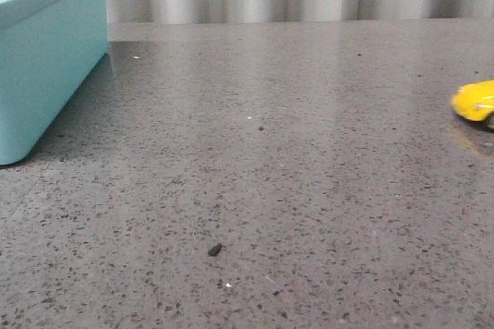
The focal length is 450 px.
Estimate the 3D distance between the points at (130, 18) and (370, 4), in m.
0.409
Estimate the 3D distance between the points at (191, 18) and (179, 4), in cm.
2.9
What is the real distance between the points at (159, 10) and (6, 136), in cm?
53.7
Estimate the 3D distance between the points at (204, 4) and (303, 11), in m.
0.167
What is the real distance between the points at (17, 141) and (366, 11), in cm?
66.3
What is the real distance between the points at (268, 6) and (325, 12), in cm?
9.1
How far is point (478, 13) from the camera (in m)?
0.716
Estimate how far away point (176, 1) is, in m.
0.712
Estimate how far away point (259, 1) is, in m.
0.711
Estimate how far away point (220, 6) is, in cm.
79.1
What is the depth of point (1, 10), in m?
0.251
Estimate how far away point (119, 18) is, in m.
0.738
